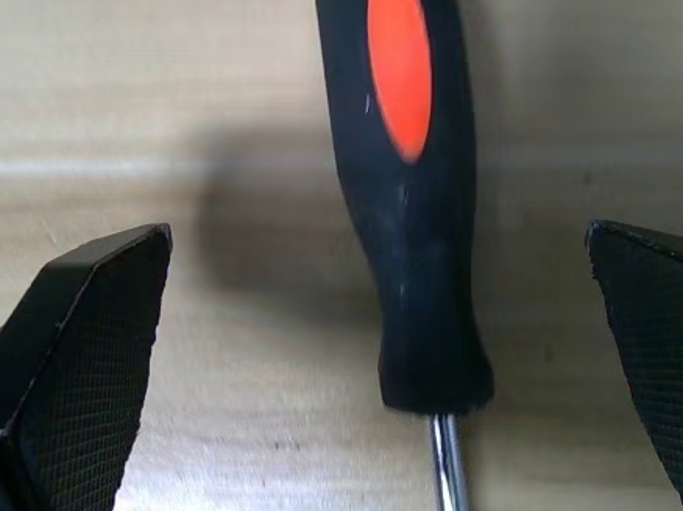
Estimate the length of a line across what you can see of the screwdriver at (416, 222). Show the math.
Real span: about 2.0 cm
Edge pixels: (355, 230), (473, 216)
Span in pixels = sqrt((473 - 355)^2 + (230 - 216)^2) = 119 px
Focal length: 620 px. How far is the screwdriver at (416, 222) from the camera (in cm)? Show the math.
Distance from the camera = focal length * real span / span in pixels = 620 * 2.0 / 119 = 10.4 cm
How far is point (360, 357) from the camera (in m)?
0.113
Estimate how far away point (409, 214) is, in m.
0.100
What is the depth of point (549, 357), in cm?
11.0
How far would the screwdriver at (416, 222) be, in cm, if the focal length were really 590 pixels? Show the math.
Distance from the camera = focal length * real span / span in pixels = 590 * 2.0 / 119 = 9.9 cm
